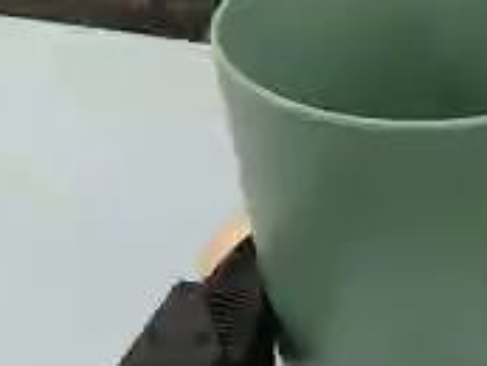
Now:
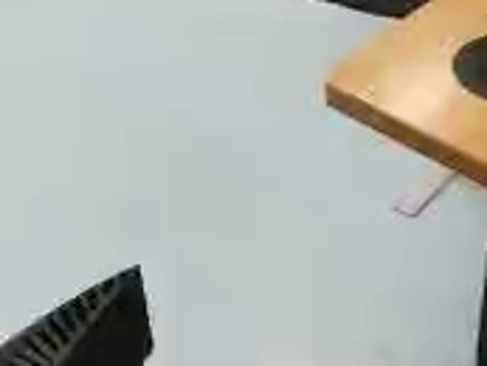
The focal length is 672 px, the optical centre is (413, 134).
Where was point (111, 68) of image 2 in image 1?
[6, 157]
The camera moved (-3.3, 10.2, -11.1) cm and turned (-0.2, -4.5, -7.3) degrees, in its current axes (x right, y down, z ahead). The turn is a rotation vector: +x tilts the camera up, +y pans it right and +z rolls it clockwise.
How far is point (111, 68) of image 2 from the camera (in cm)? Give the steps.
Match in image 1: (6, 157)
Lens distortion: small
With the camera's turn undone = (6, 157) rotated by (0.2, 4.5, 7.3) degrees = (75, 107)
Disparity in y = 107 - 68 = 39 px
Pixels from centre = 107 - 134 = -27 px
Depth = (focal length * move down - pixels from centre * move ahead) / disparity = (672 * 10.2 - (-27) * (-11.1)) / 39 = (6854.4 - 299.7) / 39 = 6554.7 / 39 = 168.1 cm
